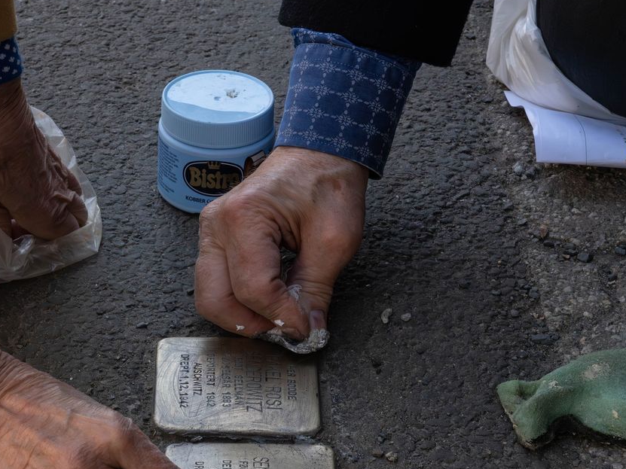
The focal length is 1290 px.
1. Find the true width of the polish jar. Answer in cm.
7.4
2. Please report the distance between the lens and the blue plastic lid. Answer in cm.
85.2
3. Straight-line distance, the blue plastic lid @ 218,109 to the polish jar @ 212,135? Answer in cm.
2.1
